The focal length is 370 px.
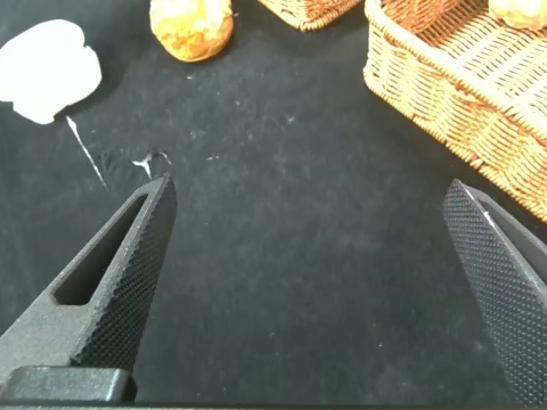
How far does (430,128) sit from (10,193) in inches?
14.40

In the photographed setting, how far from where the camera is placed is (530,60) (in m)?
0.293

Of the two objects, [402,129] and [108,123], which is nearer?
[402,129]

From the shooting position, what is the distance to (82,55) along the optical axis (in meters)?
0.364

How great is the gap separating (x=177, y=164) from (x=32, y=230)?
0.135 meters

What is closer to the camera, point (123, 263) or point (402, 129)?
point (123, 263)

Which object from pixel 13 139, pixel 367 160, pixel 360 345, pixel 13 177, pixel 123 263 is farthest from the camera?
pixel 13 139

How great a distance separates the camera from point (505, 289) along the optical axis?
0.084 metres

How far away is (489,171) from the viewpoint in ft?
0.826

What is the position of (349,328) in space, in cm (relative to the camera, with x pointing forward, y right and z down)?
(23.0, 4.8, 7.8)

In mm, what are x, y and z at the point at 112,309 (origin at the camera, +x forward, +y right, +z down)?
(81, -35, 23)

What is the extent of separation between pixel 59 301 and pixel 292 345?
177mm

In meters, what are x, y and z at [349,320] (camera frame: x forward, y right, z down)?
(0.232, 0.048, 0.073)

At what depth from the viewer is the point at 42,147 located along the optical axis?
0.358m

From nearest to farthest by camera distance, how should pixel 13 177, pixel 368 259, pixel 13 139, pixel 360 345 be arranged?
pixel 360 345
pixel 368 259
pixel 13 177
pixel 13 139

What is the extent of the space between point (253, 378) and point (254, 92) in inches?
9.21

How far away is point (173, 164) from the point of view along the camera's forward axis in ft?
1.040

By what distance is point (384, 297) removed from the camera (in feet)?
0.766

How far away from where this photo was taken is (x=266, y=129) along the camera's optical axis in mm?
314

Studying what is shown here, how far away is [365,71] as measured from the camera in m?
0.316

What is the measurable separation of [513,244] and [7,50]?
0.470 m

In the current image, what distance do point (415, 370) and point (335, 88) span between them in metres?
0.226

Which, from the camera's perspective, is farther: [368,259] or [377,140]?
[377,140]
